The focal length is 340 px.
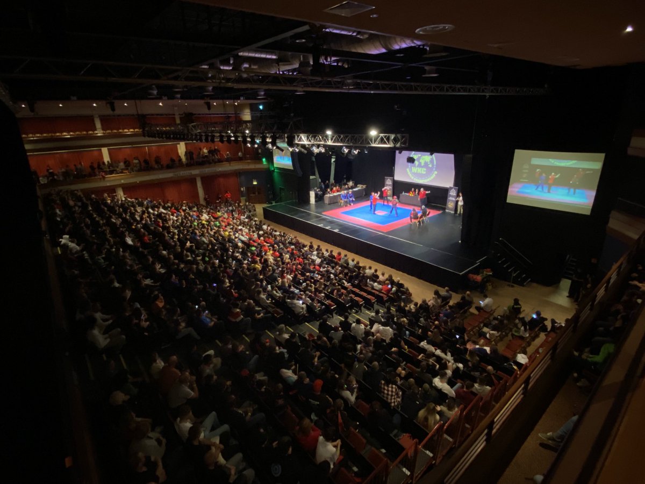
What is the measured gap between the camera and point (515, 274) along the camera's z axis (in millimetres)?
12797

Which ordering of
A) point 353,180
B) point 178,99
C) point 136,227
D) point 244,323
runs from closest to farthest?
point 244,323 < point 136,227 < point 178,99 < point 353,180

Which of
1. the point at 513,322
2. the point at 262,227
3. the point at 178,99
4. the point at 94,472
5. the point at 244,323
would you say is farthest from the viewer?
the point at 178,99

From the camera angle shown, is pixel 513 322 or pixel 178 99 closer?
pixel 513 322

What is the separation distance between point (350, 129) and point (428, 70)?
7.54 metres

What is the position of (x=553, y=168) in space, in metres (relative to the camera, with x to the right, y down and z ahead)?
(7.94, -2.54, 11.57)

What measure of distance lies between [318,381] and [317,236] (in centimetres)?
1260

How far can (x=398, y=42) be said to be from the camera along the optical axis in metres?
6.30

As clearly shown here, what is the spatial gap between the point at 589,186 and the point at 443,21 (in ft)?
36.5

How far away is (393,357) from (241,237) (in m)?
9.06

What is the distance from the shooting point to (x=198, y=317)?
7074 millimetres

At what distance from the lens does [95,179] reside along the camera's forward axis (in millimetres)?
19109

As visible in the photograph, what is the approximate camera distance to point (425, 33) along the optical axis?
3.26 meters

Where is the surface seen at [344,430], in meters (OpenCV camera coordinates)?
(0.34, 2.91, 5.21)

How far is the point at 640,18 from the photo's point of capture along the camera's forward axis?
3.02m

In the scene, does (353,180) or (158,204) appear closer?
(158,204)

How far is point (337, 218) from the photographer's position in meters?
18.8

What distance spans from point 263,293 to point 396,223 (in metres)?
10.4

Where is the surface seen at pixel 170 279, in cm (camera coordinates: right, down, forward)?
(-386, 95, 857)

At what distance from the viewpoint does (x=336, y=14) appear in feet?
8.69

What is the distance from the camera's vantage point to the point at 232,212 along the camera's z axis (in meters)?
20.1

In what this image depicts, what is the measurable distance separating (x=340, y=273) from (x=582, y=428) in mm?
9588

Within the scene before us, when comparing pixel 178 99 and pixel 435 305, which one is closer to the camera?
pixel 435 305
